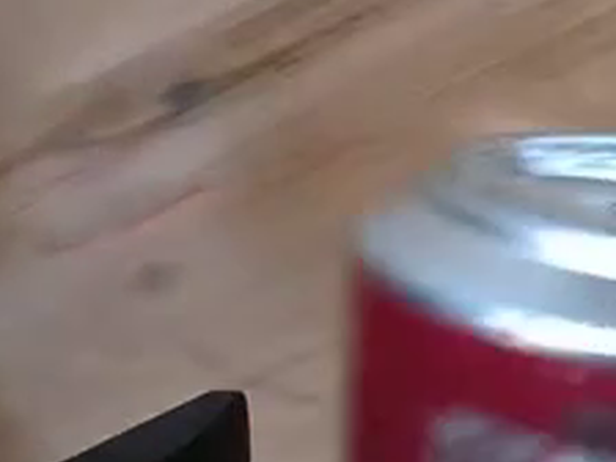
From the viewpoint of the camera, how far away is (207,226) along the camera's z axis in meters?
0.14

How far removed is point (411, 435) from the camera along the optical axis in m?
0.09

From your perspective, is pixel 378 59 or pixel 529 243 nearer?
pixel 529 243

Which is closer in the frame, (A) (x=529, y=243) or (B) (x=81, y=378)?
(A) (x=529, y=243)

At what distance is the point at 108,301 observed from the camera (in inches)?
5.72

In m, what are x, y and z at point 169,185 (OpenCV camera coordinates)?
(-0.019, -0.006, 0.138)

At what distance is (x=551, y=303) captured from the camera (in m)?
0.08

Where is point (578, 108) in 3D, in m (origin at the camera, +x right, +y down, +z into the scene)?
(0.038, -0.017, 0.122)

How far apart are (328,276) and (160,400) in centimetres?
3.5

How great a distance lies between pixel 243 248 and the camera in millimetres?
139

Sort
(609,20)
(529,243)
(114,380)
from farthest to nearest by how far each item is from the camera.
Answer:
(114,380) > (609,20) > (529,243)

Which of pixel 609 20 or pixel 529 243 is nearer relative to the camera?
pixel 529 243

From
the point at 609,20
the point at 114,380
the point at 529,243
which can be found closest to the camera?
the point at 529,243

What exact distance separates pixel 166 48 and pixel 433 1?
0.04 m

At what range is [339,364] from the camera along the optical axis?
0.14 m

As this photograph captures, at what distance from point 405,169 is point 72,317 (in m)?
0.06

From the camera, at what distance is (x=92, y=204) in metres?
0.14

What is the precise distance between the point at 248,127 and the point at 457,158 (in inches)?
1.19

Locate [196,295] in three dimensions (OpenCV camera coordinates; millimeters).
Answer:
(-16, 10, 142)

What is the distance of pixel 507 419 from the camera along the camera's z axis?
0.262 ft

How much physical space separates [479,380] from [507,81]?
56 millimetres

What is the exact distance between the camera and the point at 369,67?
0.415ft
